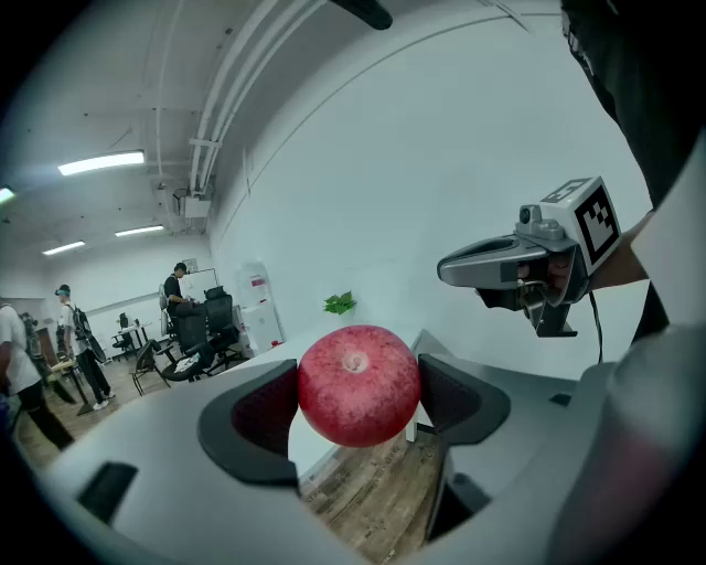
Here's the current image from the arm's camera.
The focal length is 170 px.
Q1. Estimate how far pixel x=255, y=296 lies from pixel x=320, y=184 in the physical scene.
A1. 4.2ft.

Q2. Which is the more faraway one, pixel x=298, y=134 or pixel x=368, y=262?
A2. Pixel x=298, y=134.

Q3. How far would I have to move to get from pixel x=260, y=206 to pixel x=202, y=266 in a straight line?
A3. 13.7ft.

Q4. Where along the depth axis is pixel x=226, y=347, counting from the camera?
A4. 5.9ft.

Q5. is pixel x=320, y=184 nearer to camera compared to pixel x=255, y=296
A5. Yes.

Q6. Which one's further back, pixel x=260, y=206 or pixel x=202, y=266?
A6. Pixel x=202, y=266.

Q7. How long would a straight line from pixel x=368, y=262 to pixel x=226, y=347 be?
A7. 7.4ft.

